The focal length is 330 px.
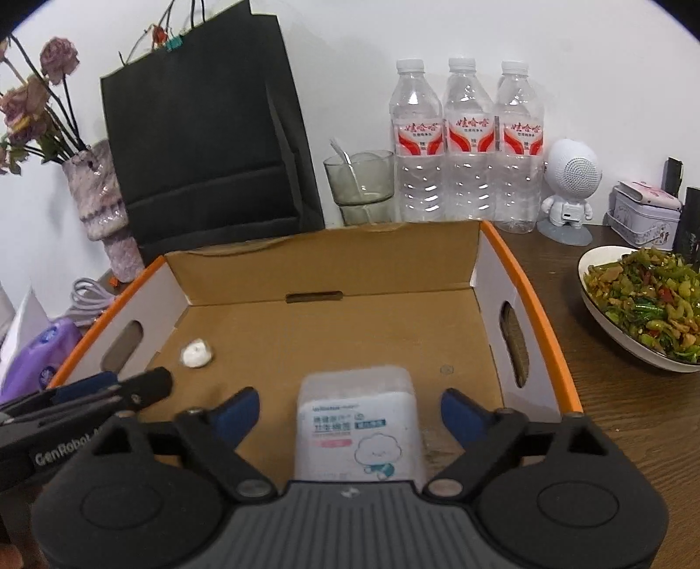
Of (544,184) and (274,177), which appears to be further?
(544,184)

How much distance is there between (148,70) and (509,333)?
1.553 ft

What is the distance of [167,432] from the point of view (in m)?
0.073

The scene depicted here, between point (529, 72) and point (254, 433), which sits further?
point (529, 72)

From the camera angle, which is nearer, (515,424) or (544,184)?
(515,424)

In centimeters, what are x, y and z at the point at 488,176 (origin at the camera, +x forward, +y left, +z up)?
(34.7, -16.8, 17.0)

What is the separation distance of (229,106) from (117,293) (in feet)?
1.154

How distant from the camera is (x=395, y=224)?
271 mm

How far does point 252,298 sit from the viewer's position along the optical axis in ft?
1.091

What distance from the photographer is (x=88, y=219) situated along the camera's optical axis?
14.51 inches

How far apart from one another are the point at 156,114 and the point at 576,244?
21.81 inches

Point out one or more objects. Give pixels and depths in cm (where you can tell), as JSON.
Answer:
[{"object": "cotton-bud box", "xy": [360, 427]}, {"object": "cardboard tray", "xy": [540, 315], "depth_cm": 15.3}]

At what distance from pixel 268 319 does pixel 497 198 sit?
31.2 centimetres

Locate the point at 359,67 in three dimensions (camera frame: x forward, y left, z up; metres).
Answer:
(0.326, -0.011, 0.314)

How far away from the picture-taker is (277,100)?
28.3 cm

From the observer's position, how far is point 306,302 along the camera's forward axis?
1.056 feet

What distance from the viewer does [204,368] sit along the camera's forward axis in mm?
269

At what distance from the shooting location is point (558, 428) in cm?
7.3
